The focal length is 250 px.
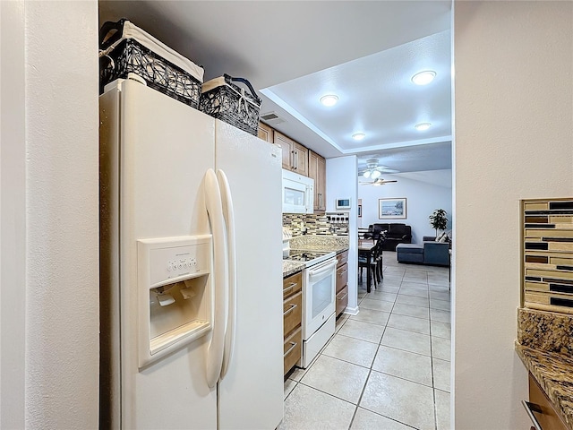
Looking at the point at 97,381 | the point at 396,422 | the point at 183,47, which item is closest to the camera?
the point at 97,381

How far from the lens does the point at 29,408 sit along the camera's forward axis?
0.61 m

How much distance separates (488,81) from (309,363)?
2342 millimetres

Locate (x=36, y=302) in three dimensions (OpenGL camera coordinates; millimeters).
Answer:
(-635, -222, -623)

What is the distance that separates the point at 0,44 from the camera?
1.86 feet

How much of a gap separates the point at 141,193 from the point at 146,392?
661 mm

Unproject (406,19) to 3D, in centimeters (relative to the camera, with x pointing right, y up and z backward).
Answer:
(52, 85, -106)

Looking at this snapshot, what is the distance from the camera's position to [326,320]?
8.58ft

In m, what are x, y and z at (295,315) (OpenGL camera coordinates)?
(0.08, -0.83, -2.03)

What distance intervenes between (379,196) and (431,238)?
99.3 inches

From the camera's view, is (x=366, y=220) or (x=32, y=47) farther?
(x=366, y=220)

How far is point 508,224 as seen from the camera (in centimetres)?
92

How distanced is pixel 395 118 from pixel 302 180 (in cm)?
116

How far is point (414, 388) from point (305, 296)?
3.58 ft

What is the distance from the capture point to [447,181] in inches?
293

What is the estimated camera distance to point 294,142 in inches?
112

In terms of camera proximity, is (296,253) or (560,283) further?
(296,253)

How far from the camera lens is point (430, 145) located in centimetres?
331

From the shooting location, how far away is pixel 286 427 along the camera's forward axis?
1569 millimetres

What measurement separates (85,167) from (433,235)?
9.98 meters

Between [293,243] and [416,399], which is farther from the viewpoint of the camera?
[293,243]

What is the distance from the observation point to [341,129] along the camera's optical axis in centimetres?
281

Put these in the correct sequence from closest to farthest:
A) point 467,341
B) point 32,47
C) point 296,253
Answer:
point 32,47 < point 467,341 < point 296,253
